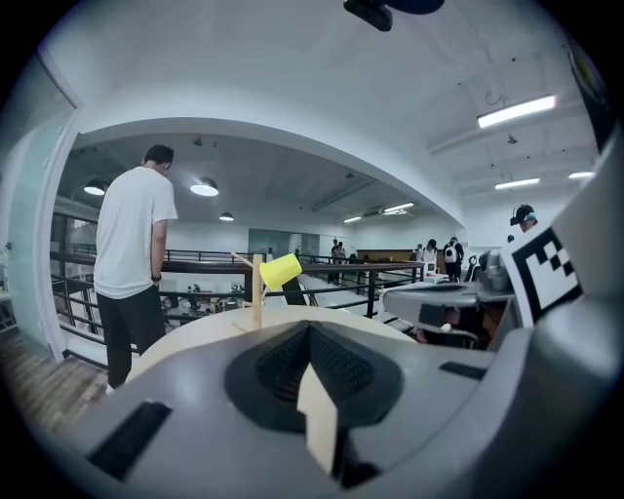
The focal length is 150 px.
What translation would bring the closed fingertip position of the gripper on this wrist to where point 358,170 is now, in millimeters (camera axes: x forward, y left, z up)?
(1573, -590, 1052)

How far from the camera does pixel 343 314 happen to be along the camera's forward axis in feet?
2.668

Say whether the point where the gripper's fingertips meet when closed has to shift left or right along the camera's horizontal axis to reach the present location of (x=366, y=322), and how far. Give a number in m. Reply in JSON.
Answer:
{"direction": "right", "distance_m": 0.286}

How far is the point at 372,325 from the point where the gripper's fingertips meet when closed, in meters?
0.720

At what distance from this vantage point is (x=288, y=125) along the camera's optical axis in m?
1.110

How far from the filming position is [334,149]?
4.412 feet

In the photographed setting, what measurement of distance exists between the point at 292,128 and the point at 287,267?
1412mm

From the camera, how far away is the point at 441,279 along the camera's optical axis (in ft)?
6.969

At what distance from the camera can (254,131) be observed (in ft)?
3.485

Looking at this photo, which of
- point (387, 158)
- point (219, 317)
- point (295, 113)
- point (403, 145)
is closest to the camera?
point (219, 317)

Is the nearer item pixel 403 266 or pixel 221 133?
pixel 221 133

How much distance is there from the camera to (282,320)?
2.308 ft

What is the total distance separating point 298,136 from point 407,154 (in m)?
1.996

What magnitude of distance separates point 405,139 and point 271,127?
2.409 m

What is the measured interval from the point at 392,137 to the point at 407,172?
1.963 feet

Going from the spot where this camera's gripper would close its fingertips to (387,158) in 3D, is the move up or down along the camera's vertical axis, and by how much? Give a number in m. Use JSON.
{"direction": "up", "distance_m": 1.297}

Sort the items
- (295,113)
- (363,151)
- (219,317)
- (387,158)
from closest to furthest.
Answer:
(219,317) < (295,113) < (363,151) < (387,158)

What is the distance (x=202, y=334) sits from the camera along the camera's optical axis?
46.0 cm

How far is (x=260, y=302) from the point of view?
0.347 meters

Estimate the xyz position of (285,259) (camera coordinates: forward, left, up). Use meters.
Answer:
(0.332, 0.059, -0.025)

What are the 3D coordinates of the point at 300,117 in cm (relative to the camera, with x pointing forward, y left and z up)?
(117.0, 10.0, 130.5)

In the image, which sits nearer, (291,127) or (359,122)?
(291,127)

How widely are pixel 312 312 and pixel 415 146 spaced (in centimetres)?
343.1

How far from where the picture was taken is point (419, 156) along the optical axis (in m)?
2.226

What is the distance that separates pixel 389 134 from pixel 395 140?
148mm

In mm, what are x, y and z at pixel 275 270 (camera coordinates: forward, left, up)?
(314, 77, -47)
